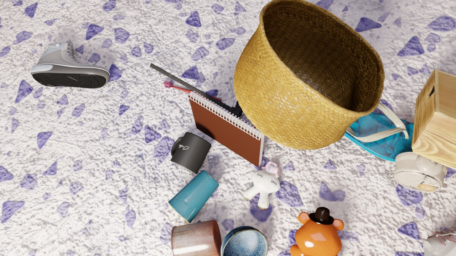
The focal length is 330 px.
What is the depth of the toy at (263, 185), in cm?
82.5
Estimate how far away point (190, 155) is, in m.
0.838
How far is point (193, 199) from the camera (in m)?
0.795
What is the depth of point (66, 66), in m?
0.992
